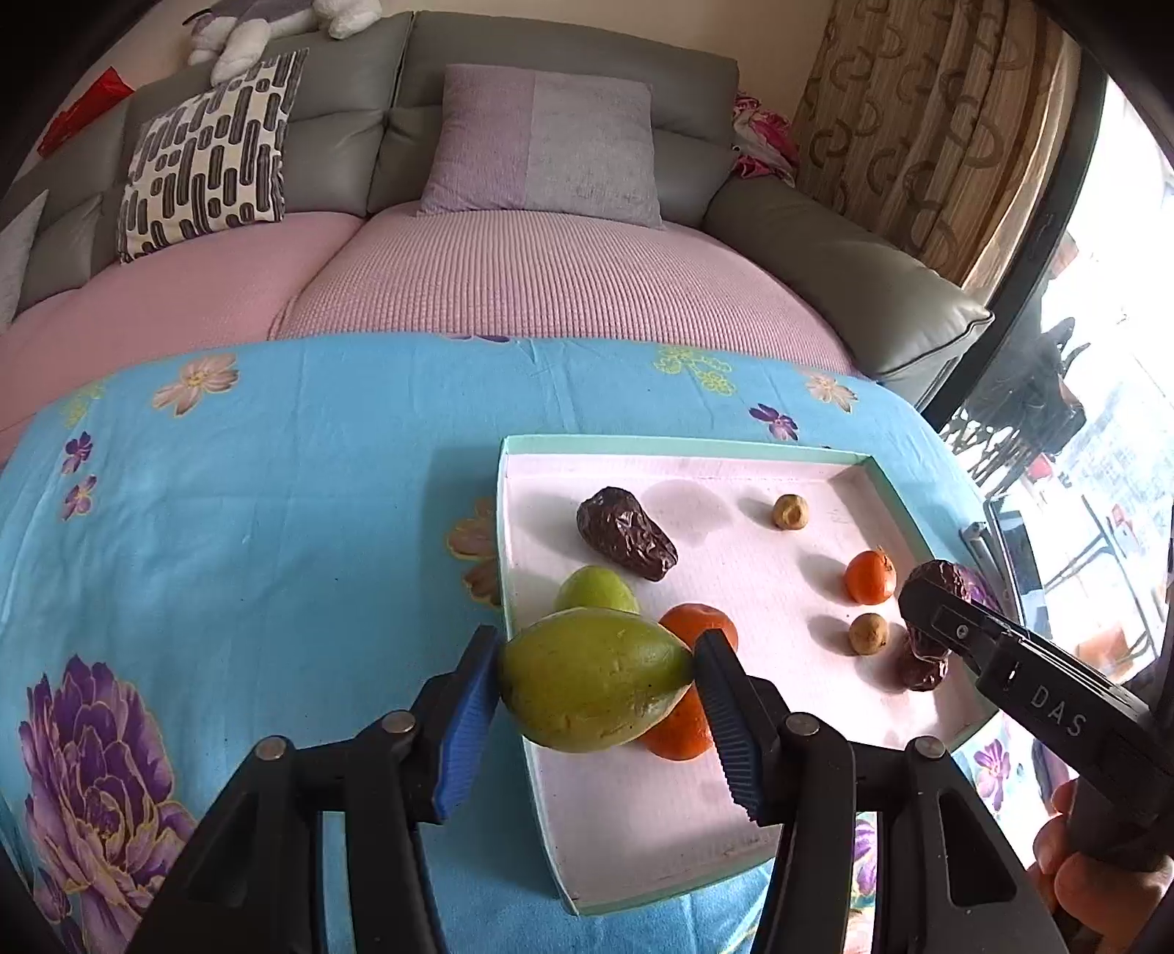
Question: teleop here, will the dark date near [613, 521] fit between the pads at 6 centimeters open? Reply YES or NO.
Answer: YES

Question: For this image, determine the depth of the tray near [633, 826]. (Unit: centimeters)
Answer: 15.8

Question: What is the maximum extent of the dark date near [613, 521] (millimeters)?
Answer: 54

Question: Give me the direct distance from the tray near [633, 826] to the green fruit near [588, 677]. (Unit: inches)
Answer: 4.5

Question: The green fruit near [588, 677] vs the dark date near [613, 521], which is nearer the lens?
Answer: green fruit

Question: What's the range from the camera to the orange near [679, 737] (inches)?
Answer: 6.4

